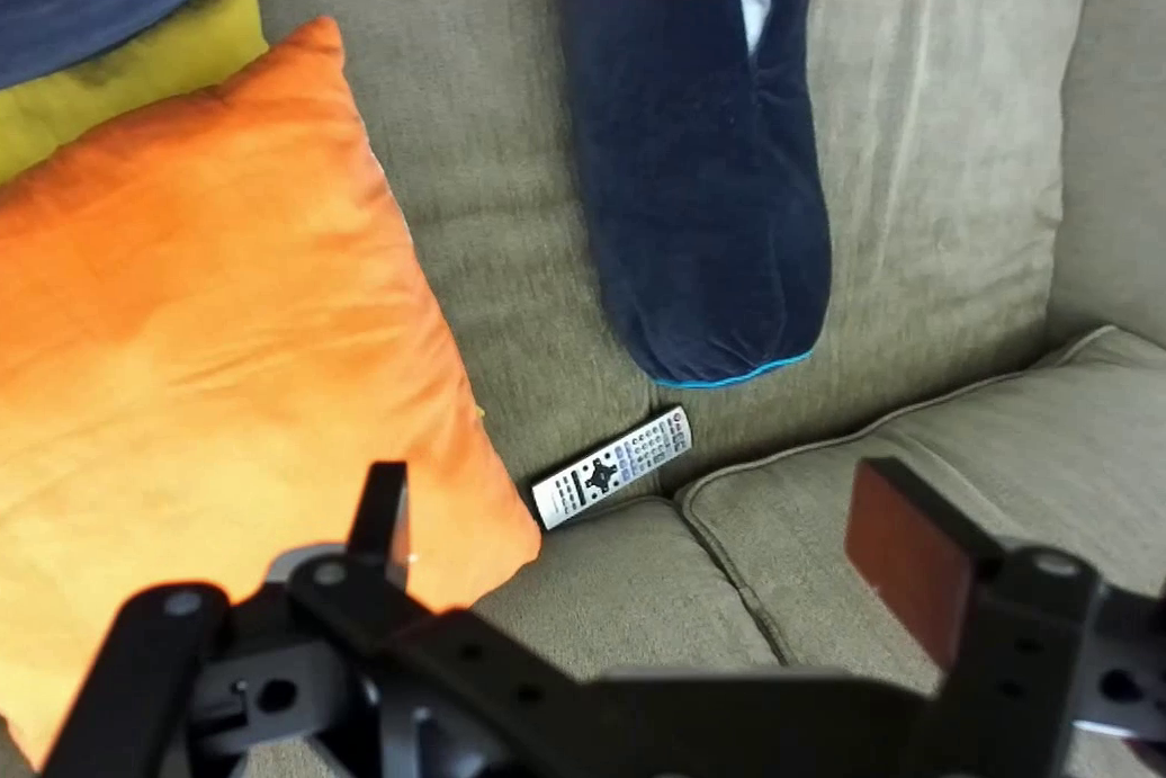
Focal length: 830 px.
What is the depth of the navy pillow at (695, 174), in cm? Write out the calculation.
Real span ≈ 19.0 cm
Edges: (580, 184), (815, 165)
Span in the image = √((815 − 580)² + (184 − 165)²) = 236 px
Distance from the camera = focal length × real span ÷ span in the image = 830 × 19.0 ÷ 236 = 66.8 cm
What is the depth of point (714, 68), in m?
0.615
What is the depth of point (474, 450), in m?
0.552
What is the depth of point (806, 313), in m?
0.733
